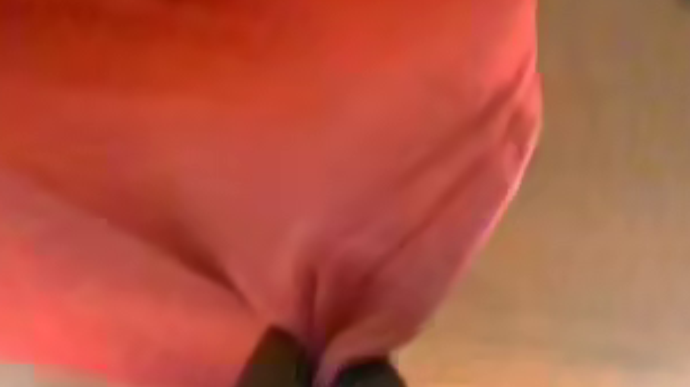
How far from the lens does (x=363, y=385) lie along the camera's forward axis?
8.4cm

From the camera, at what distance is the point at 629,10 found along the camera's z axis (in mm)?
416

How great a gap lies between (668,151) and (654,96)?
0.031 meters

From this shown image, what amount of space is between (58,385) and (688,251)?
1.318ft

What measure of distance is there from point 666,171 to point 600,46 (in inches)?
3.09

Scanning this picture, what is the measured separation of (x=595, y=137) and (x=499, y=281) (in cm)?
9.7

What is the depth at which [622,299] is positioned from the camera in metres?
0.413

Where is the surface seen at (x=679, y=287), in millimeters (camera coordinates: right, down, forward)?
(181, 51, 406)

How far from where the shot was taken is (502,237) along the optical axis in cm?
42.9

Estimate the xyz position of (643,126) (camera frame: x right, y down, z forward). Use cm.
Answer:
(16.4, -3.7, 41.2)

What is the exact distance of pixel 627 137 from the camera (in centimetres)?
41.5

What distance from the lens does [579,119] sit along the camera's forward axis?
16.57 inches

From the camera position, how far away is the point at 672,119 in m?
0.409

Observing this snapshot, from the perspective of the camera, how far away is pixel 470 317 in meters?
0.432

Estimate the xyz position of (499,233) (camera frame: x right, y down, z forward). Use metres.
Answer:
(0.089, 0.023, 0.430)

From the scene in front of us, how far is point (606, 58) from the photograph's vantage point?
418 millimetres

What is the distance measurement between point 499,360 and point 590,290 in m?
0.065
